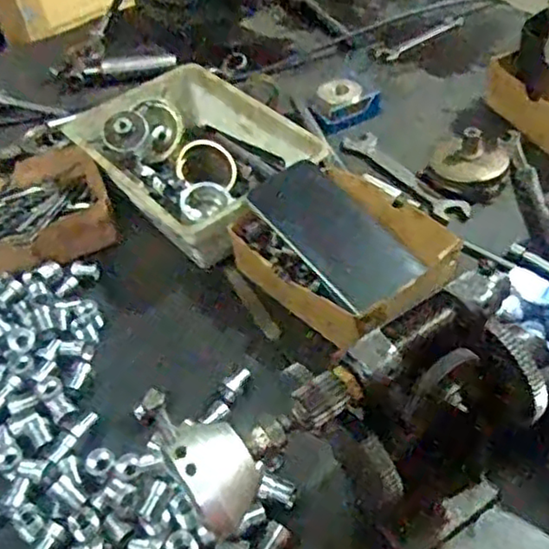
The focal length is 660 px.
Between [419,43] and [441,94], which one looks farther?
[419,43]

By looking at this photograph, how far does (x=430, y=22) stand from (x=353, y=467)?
28.53 inches

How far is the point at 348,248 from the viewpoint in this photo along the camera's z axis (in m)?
0.581

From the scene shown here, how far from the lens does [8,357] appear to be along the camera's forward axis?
554mm

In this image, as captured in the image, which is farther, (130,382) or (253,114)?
(253,114)

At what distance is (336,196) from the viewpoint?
58.8 centimetres

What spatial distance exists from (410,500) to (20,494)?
0.269m

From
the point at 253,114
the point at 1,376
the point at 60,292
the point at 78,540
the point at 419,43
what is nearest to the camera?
the point at 78,540

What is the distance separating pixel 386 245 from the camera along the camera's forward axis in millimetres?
572

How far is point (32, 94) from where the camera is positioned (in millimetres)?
893

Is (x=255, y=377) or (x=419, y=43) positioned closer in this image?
(x=255, y=377)

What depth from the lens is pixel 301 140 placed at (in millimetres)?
651

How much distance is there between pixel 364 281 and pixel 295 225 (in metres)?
0.080

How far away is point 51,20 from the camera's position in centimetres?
196.5

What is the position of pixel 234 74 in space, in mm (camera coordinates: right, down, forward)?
(-53, -261, 864)

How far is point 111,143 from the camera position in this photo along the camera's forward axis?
0.693 m

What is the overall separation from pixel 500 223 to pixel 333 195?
16.5 cm

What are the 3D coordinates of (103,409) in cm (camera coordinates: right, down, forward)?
(-13.2, 10.4, 50.7)

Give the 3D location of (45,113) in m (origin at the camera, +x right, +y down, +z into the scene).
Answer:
(-0.293, -0.207, 0.843)

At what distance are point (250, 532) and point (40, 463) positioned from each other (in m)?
0.166

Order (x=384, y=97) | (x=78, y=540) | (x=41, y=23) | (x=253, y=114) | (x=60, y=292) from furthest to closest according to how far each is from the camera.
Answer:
(x=41, y=23)
(x=384, y=97)
(x=253, y=114)
(x=60, y=292)
(x=78, y=540)

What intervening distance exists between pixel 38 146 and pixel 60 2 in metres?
1.416

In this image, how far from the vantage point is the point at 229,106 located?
28.76 inches
